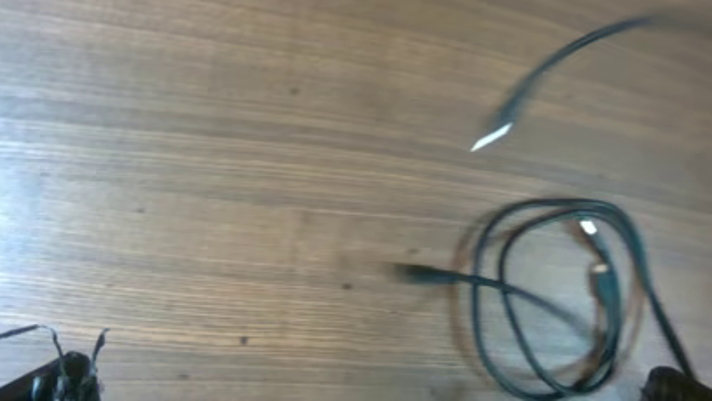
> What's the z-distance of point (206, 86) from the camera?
38.7 centimetres.
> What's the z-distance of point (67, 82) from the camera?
36.4 centimetres.
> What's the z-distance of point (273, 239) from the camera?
39.2 centimetres.
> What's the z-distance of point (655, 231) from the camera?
47.8 centimetres.
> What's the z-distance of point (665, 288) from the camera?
47.7 centimetres.
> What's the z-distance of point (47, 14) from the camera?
36.3 centimetres.
